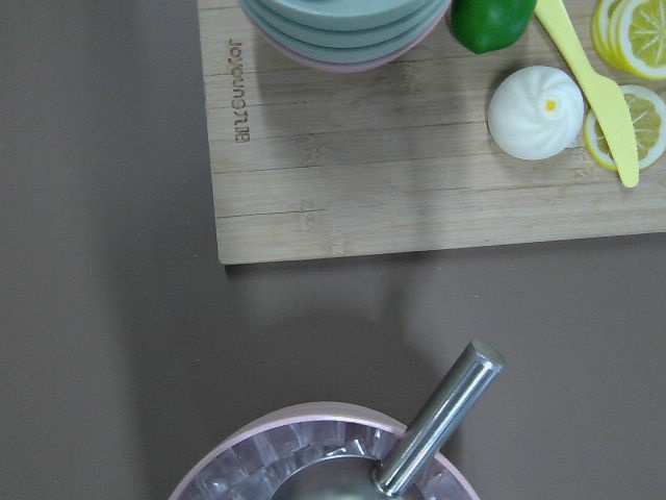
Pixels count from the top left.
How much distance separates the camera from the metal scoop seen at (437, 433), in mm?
Depth: 235 mm.
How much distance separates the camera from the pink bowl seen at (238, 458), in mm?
Depth: 276 mm.
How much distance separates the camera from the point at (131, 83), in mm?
Depth: 345 mm.
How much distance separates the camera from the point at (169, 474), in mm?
Depth: 359 mm.
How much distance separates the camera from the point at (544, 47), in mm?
Depth: 325 mm.
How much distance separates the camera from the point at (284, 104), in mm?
Depth: 329 mm.
